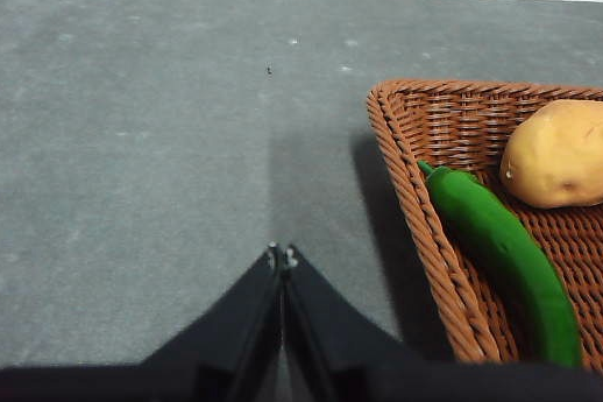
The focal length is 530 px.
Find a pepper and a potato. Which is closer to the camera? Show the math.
Pepper: pixel (506, 253), depth ≈ 25.5 cm
Potato: pixel (573, 154), depth ≈ 29.4 cm
Comparison: 25.5 < 29.4
Closer to the camera: pepper
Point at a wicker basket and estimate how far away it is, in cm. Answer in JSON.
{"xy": [413, 178], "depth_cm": 26.5}
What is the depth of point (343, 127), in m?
0.424
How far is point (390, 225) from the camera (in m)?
0.327
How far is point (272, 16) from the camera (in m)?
0.635
